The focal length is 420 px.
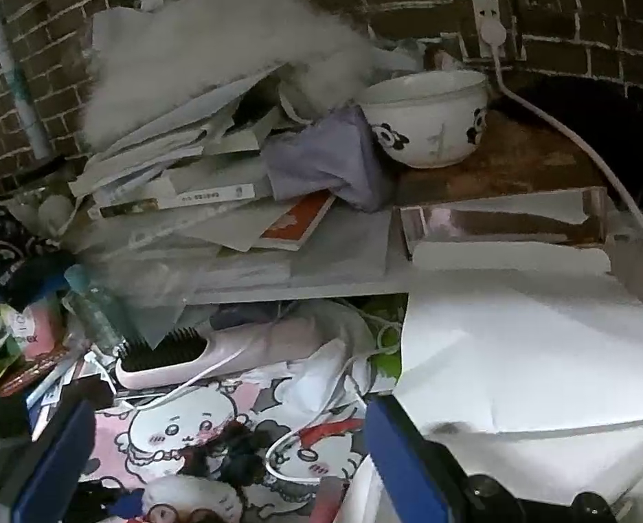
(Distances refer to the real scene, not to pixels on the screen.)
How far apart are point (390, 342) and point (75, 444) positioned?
308 mm

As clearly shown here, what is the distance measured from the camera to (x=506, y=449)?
0.145 meters

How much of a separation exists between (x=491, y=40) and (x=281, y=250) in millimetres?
419

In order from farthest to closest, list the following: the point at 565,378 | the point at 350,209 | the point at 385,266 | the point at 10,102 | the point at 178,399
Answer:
the point at 10,102, the point at 350,209, the point at 178,399, the point at 385,266, the point at 565,378

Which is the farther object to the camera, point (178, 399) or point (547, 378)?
point (178, 399)

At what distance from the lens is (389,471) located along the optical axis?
9.9cm

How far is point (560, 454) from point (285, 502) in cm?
19.6

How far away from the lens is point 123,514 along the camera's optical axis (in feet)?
0.721

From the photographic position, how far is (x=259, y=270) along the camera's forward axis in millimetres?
344

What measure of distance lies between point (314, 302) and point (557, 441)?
28.2 cm

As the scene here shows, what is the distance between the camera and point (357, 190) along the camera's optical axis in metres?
0.366

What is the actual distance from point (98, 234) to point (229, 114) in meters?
0.215

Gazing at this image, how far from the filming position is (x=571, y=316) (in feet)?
0.587

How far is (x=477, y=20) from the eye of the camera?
0.481 meters

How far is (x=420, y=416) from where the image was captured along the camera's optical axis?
0.495ft

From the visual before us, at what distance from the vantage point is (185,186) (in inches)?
15.62

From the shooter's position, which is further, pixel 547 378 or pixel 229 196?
pixel 229 196

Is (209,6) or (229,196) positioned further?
(209,6)

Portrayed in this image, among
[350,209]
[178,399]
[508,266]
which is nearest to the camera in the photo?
[508,266]

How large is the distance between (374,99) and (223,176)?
0.161m

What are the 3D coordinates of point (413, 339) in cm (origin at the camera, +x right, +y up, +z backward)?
(4.6, -3.7, -20.0)

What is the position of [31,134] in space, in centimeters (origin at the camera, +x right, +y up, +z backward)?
(-54.6, 26.2, -64.6)

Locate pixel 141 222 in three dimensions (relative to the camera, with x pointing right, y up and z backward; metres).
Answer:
(-0.187, 0.043, -0.409)
